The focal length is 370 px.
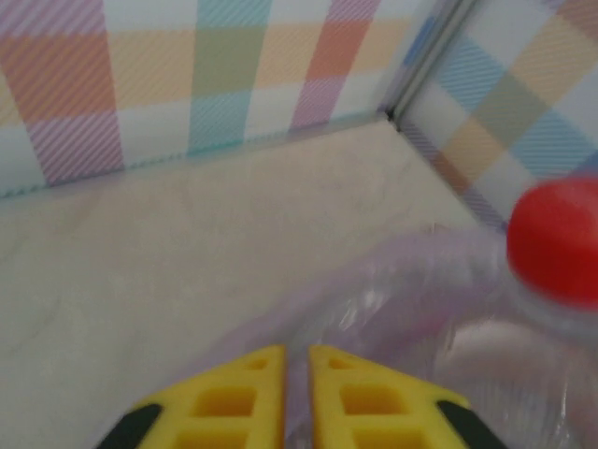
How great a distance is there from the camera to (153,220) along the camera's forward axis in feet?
1.401

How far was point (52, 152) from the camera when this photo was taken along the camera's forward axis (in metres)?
0.399

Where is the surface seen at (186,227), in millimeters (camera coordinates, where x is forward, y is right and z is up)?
(435, -127, -2)

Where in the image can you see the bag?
(402, 281)

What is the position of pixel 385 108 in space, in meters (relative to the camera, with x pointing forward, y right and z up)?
(0.716, 0.180, 0.230)

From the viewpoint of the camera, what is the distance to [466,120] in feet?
2.084

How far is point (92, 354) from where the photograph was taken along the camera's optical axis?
0.334 m

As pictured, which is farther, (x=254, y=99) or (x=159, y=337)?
(x=254, y=99)

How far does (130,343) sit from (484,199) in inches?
23.90

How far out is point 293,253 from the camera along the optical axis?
1.502ft

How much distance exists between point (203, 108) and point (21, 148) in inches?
7.96

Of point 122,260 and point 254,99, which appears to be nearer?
point 122,260

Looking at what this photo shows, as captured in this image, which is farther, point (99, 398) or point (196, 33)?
point (196, 33)

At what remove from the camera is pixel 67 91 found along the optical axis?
0.356 metres

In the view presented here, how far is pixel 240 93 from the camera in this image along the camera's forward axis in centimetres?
48.2

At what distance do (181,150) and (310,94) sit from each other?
0.700 ft

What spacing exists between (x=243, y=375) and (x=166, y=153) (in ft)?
1.542

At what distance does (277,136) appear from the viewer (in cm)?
59.1
